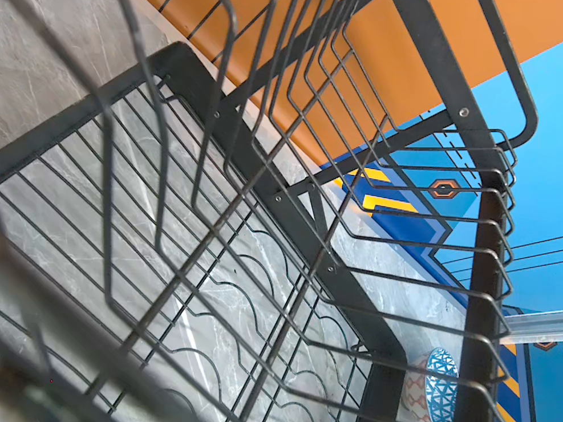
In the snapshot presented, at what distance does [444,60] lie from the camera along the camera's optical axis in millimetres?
286

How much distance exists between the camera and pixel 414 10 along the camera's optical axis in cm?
28.4

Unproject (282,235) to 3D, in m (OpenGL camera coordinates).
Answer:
(0.000, -0.028, -0.452)

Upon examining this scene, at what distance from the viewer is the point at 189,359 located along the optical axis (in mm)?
333

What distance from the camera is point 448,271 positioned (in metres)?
0.73

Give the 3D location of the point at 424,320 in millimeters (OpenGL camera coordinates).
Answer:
(249, -180, -651)

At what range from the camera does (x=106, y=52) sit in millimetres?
363

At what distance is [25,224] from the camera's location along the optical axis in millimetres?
278

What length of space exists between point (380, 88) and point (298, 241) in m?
0.19

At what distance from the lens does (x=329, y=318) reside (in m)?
0.47

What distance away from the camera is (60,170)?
1.002 ft

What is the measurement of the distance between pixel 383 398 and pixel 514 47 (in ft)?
1.27

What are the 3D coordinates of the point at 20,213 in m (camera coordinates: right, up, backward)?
(-0.185, -0.003, -0.276)

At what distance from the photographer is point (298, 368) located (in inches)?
16.50
